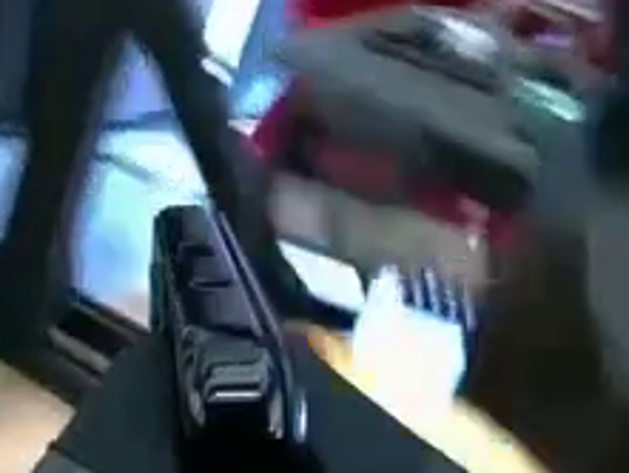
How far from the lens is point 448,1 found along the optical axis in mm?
2148

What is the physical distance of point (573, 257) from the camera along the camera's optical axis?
17.7cm

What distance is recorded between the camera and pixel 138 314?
1.874 feet

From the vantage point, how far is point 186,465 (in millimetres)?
73

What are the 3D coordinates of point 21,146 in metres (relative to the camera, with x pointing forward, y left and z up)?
(0.452, 0.149, 0.045)

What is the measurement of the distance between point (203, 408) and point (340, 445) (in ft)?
0.040

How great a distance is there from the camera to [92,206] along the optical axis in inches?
18.89

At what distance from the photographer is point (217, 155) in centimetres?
42.7

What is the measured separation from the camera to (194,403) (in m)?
0.077

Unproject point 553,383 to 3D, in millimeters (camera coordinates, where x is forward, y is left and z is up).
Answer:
(179, -42, -27)

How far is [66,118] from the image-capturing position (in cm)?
43.8

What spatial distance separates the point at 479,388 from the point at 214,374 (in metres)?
0.130

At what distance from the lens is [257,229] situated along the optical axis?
1.428 feet

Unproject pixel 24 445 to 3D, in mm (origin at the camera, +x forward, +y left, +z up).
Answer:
(442, 144, -104)
